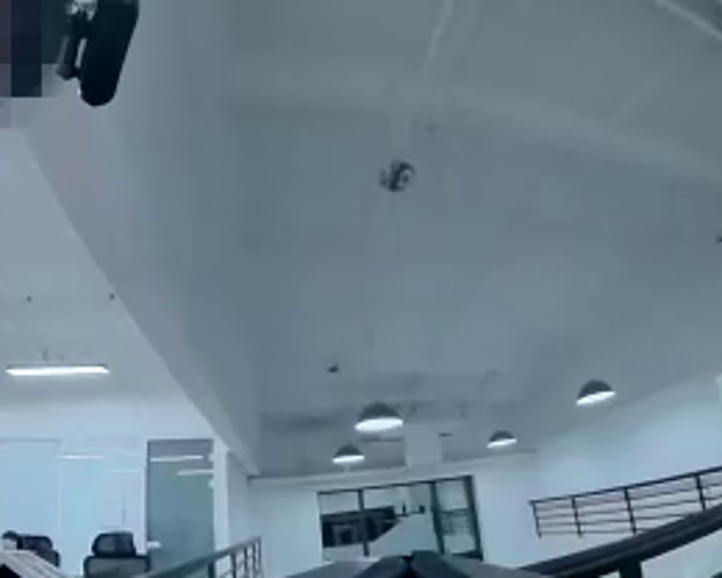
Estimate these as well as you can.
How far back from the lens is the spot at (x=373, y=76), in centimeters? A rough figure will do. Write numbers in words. two hundred forty-five centimetres
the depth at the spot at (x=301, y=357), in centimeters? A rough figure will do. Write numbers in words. five hundred forty centimetres
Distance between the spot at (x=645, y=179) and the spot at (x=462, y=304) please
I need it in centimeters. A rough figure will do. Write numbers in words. two hundred thirty-six centimetres
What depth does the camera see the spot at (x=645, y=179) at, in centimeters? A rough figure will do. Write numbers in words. three hundred seventeen centimetres
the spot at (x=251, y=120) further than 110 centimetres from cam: yes
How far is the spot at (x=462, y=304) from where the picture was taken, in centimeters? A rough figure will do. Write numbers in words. four hundred seventy-six centimetres
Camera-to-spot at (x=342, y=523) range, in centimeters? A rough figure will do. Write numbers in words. six hundred seventy-nine centimetres
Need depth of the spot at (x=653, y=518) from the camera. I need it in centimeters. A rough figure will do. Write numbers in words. four hundred eighty-four centimetres
